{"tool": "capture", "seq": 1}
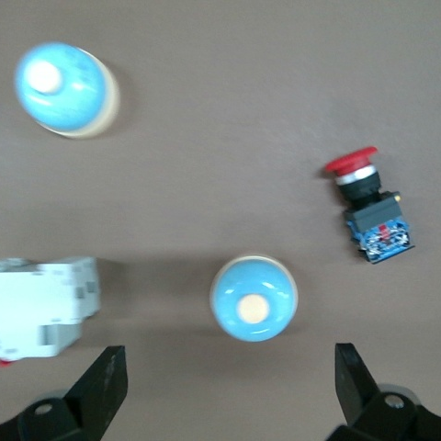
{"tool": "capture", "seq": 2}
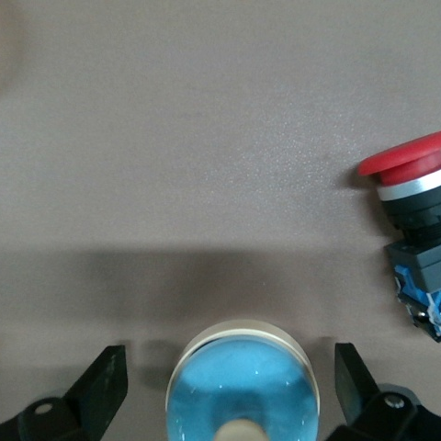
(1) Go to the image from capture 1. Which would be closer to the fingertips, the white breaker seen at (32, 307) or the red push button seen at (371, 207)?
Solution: I'd say the red push button.
